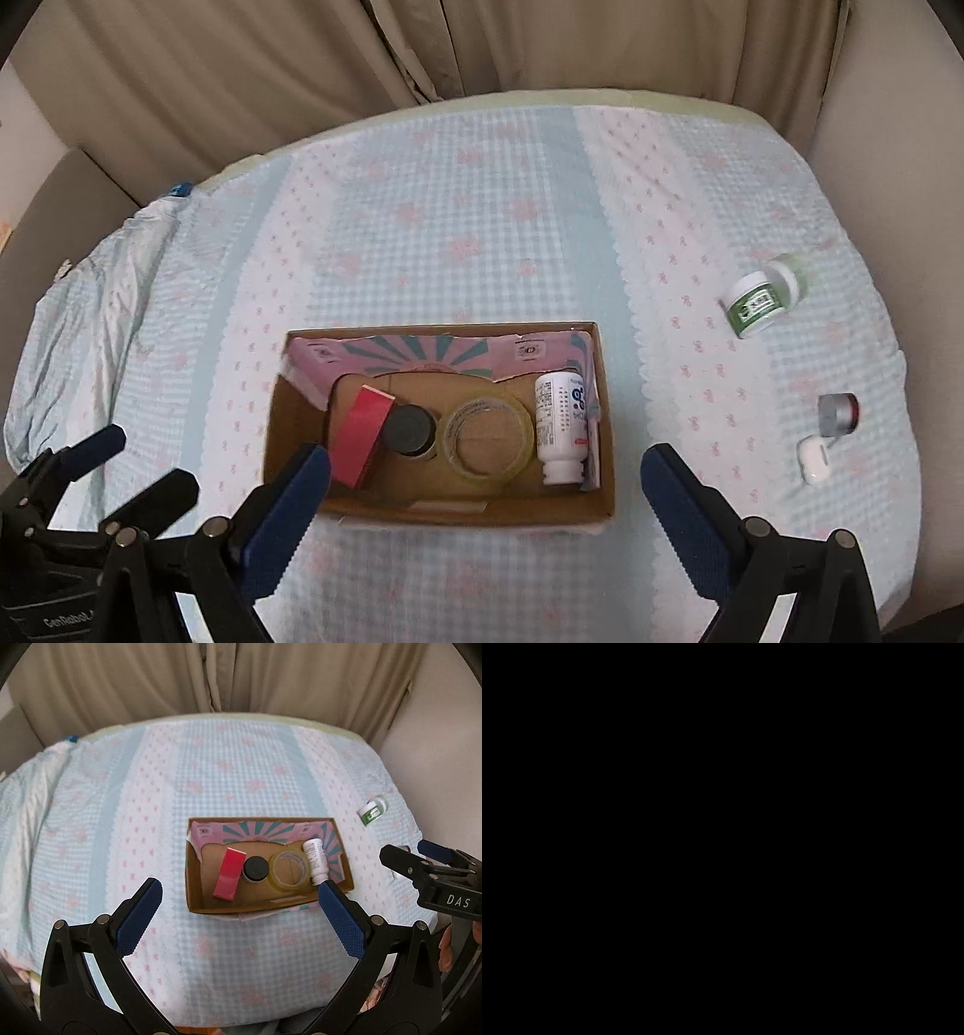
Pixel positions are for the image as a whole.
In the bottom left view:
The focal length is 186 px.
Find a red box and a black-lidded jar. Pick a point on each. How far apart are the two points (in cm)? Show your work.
Red box: at (228, 878), depth ≈ 35.0 cm
Black-lidded jar: at (255, 869), depth ≈ 36.2 cm
Difference across the image ≈ 5.5 cm
Depth difference = 36.2 − 35.0 = 1.2 cm
Straight-line distance = √(difference across the image² + depth difference²) = √(5.5² + 1.2²) = 5.6 cm
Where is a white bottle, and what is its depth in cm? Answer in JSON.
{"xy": [315, 860], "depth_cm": 38.8}
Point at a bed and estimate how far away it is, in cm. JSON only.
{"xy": [241, 769], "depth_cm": 52.8}
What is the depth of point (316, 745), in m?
0.634
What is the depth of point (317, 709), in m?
0.690
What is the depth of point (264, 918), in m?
0.357
